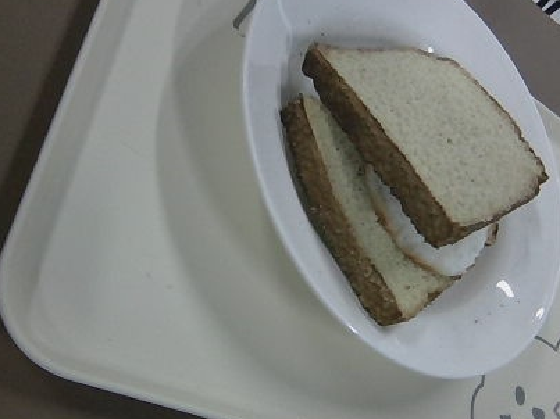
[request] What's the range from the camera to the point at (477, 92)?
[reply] Roughly 0.364 m from the viewpoint.
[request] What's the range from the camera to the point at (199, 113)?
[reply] Roughly 0.290 m from the viewpoint.
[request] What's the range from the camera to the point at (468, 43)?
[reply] Roughly 0.387 m from the viewpoint.
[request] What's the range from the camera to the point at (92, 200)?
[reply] Roughly 0.250 m from the viewpoint.
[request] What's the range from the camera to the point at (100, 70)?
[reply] Roughly 0.266 m from the viewpoint.
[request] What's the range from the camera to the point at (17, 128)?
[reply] Roughly 0.242 m from the viewpoint.
